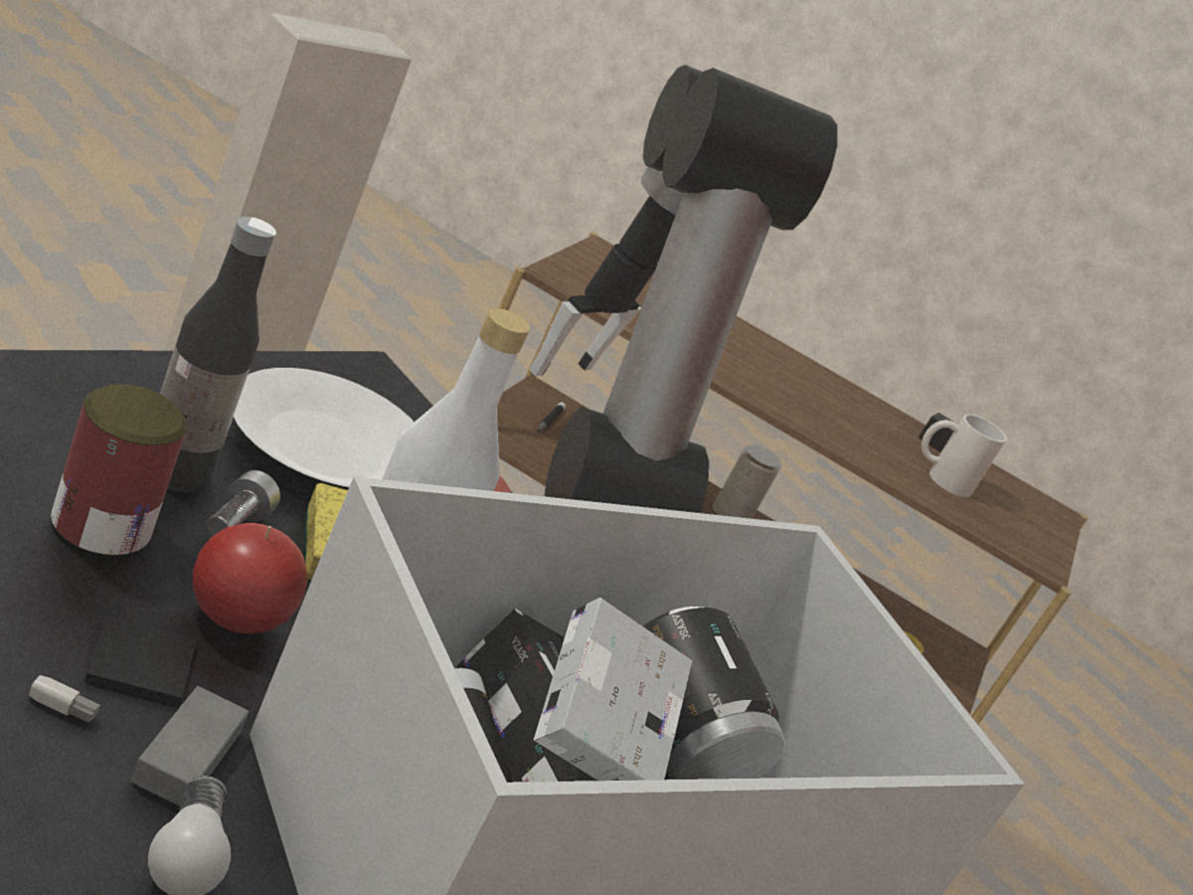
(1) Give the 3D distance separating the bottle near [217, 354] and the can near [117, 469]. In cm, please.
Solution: 13.2
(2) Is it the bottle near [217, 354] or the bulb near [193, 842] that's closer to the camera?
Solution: bulb
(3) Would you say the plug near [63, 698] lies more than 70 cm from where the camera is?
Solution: Yes.
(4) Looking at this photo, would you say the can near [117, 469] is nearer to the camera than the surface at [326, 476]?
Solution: Yes.
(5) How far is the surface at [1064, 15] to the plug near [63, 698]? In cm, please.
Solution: 329.2
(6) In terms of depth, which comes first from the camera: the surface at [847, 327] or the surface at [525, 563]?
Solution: surface at [525, 563]
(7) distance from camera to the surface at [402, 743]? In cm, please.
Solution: 81.0
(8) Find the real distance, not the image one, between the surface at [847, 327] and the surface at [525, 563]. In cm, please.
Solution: 317.4
